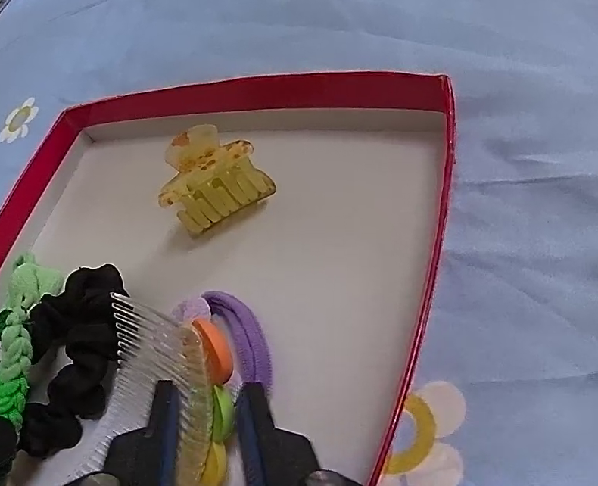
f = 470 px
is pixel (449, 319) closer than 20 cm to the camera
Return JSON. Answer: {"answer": true}
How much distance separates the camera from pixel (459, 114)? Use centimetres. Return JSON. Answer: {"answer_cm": 17.4}
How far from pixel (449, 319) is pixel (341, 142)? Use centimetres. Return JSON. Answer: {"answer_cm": 8.4}
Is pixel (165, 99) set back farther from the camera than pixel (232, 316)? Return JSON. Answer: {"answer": true}
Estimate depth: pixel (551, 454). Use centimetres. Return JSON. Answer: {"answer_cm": 10.8}
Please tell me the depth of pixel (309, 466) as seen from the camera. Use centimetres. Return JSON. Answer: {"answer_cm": 8.8}
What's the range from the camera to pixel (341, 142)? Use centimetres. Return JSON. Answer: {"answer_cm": 18.6}
